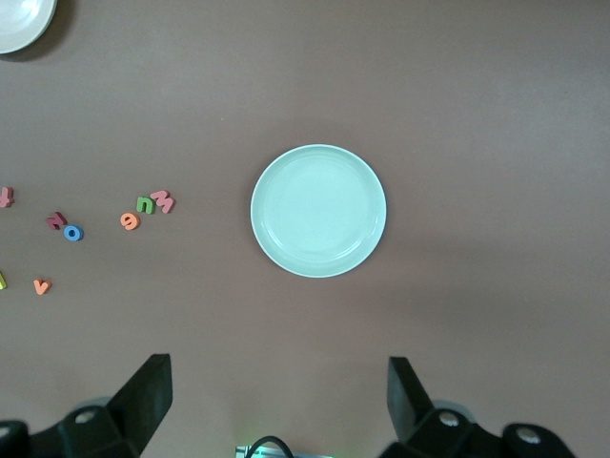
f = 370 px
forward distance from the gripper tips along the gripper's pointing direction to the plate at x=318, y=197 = 40 centimetres
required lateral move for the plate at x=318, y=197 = Right
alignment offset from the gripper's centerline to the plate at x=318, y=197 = 3 centimetres right; 6 centimetres up
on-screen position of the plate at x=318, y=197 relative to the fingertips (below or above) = Above
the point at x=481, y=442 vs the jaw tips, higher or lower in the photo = Lower
